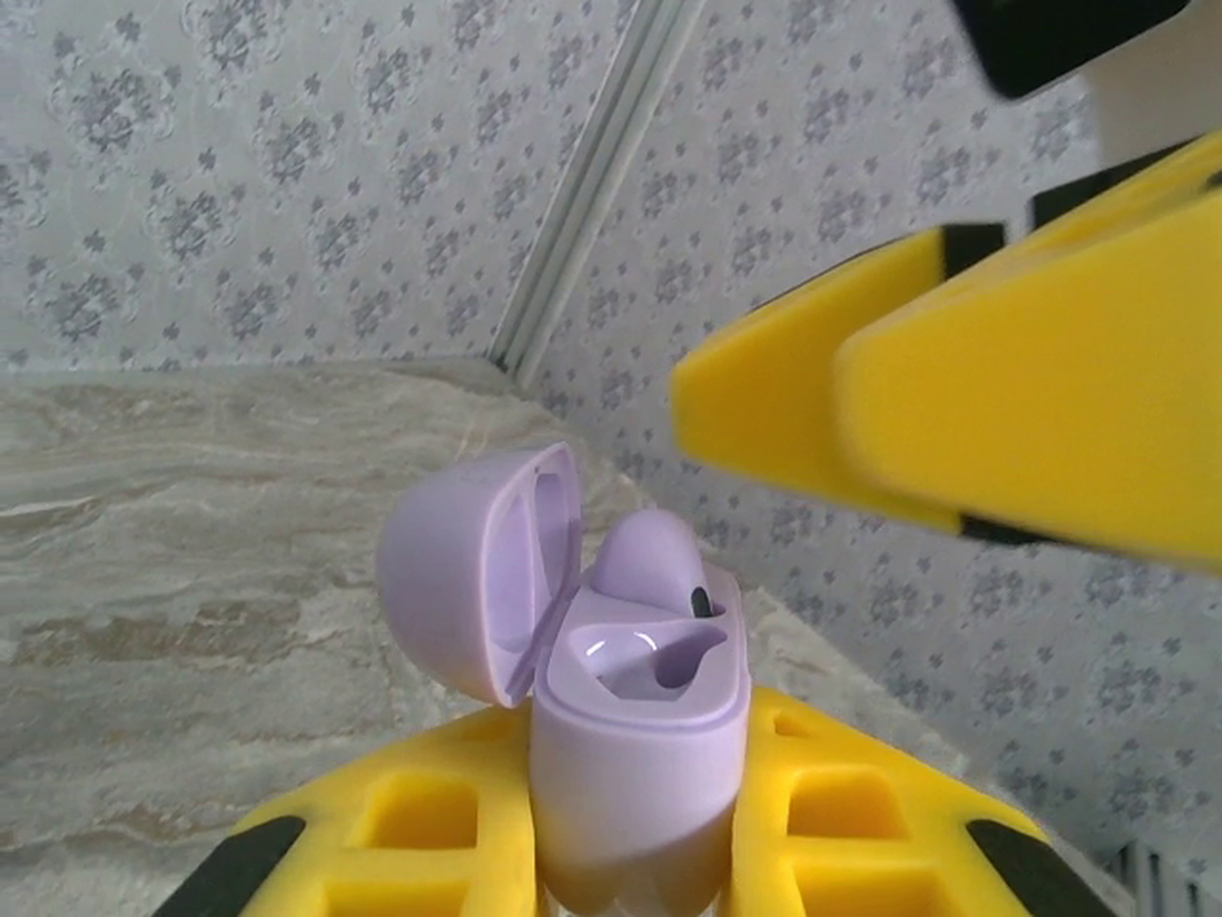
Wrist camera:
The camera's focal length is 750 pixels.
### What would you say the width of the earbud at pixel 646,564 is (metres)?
0.011 m.

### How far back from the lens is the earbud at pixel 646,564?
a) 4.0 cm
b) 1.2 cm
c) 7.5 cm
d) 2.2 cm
c)

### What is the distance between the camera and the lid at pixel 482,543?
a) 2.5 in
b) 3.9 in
a)

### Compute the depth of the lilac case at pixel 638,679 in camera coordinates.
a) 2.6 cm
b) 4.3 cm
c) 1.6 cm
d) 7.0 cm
d)

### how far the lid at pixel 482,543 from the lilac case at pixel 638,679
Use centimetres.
2.0 cm.

